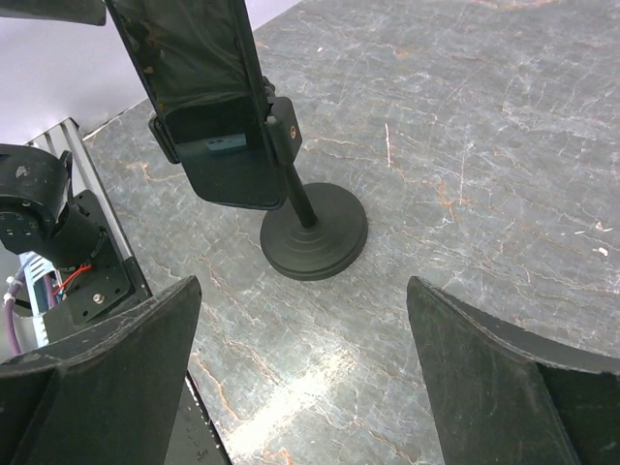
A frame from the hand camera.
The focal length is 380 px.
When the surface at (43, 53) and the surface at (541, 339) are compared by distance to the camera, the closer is the surface at (541, 339).
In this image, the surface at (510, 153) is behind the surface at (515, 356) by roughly 317 millimeters.
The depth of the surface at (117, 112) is 680 millimeters.
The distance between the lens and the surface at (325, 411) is 305 millimeters.
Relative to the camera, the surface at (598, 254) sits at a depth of 318 millimeters.
